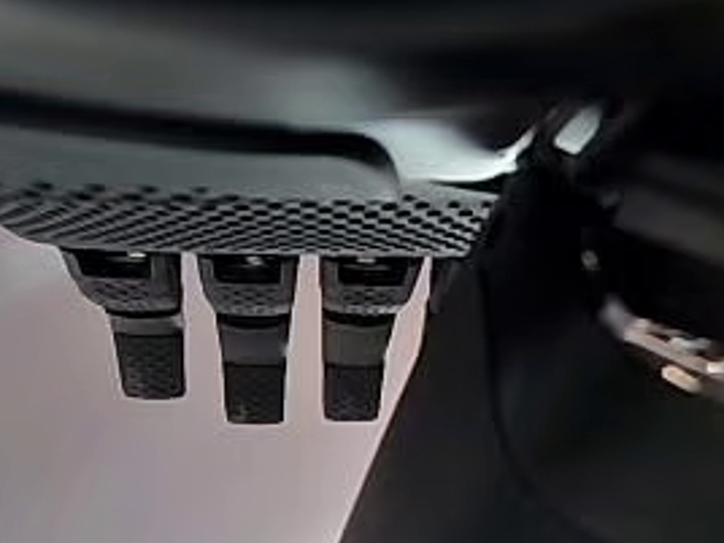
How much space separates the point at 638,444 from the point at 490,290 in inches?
0.64

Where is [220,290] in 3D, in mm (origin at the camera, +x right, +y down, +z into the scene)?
(-28, 4, 162)

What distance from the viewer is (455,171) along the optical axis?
0.074 m

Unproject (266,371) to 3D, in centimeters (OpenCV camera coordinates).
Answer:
(-2.4, 2.5, 20.5)

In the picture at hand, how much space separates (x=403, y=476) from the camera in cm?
6.8

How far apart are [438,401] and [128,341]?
146 mm

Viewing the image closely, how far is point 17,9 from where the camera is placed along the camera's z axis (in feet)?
0.173

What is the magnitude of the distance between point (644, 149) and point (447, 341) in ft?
0.066

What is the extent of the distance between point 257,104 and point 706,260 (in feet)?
0.113

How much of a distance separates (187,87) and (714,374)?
41 mm

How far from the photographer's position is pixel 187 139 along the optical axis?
0.066 meters

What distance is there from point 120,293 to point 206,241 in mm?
63

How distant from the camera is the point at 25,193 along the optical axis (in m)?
0.079

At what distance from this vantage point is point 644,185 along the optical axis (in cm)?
6.3

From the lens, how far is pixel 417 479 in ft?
0.218

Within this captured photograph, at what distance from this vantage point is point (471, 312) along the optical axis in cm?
6.6

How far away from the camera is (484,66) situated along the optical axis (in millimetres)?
58

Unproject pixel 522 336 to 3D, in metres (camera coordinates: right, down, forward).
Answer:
(0.012, 0.005, 0.062)
